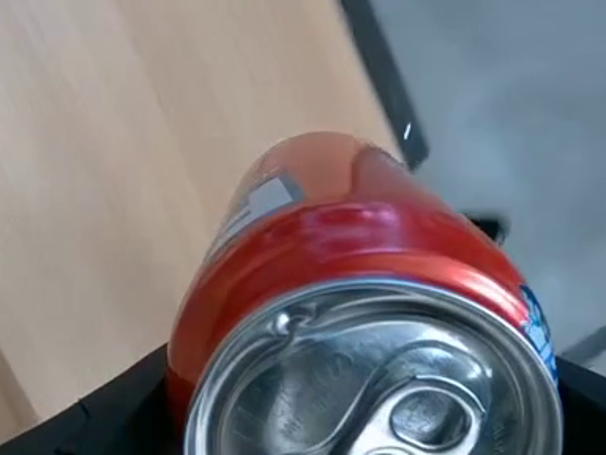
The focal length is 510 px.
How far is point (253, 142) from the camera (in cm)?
23.0
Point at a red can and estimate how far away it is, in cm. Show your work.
Pixel: (336, 221)
Edges: (171, 340), (550, 344)
Size in the image = √((550 - 171)² + (344 - 340)²) = 379 px
Actual size ≈ 5.8 cm
Distance from the camera = focal length × actual size / size in the image = 510 × 5.8 / 379 = 7.8 cm
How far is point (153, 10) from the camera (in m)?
0.214
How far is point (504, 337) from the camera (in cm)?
7.4
